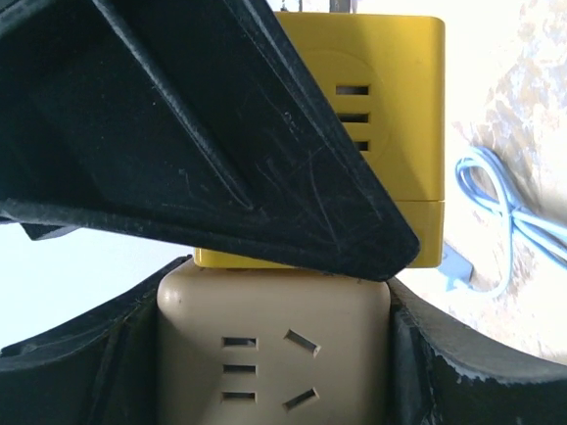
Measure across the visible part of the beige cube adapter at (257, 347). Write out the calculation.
True size ≈ 5.2 cm
Edge pixels: (160, 347), (387, 347)
Size in the image = 387 - 160 = 227 px
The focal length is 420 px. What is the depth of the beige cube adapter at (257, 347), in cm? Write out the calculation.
Depth = focal length · true size / size in the image = 420 · 5.2 / 227 = 9.6 cm
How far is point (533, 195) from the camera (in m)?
0.394
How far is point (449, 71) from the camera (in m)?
0.465
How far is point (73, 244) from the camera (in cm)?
66.4
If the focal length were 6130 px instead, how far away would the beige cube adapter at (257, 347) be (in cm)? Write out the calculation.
Depth = focal length · true size / size in the image = 6130 · 5.2 / 227 = 140.4 cm
